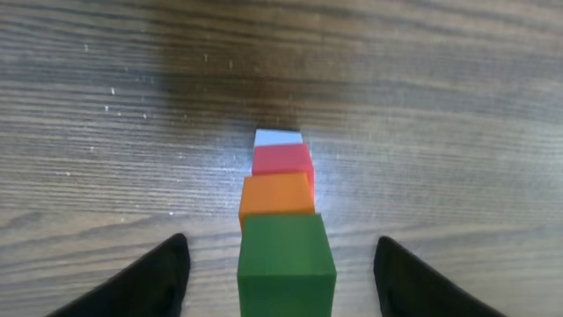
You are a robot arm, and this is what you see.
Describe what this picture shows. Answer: A row of colored blocks, green, orange, pinkish red and light blue, sits on a wood-grain surface, with two dark gripper fingers blurred at the bottom edge.
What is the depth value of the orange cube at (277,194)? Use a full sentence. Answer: Along the camera's viewing axis, the orange cube at (277,194) is 105 mm out.
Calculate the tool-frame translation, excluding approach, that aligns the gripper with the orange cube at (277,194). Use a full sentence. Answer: Lining the jaws up with the orange cube at (277,194) requires a translation of 2 mm left and 14 mm up.
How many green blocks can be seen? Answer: There is one green block.
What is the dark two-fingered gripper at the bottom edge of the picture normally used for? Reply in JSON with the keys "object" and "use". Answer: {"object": "gripper", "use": "grasping and holding objects"}
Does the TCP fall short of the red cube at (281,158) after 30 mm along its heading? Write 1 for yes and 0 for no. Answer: 1
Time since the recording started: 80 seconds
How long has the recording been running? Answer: 80 seconds
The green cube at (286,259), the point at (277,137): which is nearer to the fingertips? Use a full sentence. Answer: Checking the green cube at (286,259) against the point at (277,137), the one nearer my gripper is the green cube.
